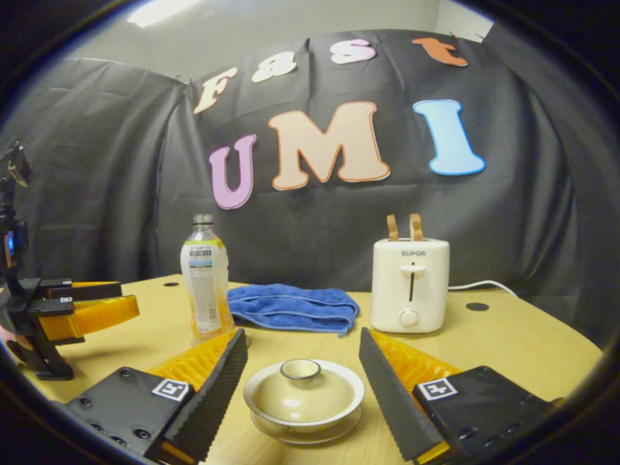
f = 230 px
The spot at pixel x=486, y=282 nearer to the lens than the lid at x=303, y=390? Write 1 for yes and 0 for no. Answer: 0
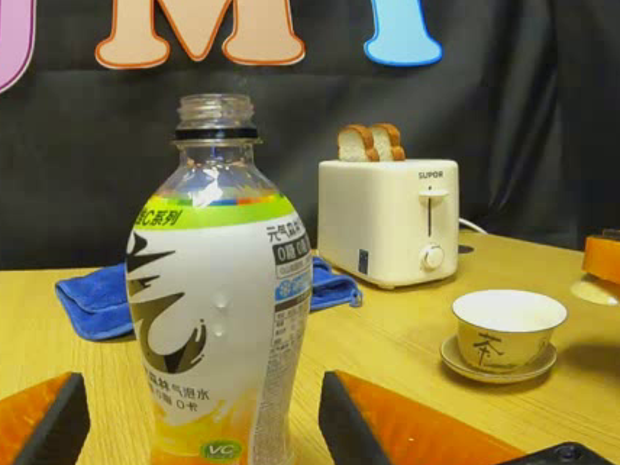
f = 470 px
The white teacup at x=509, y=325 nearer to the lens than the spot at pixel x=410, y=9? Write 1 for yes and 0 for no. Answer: 1
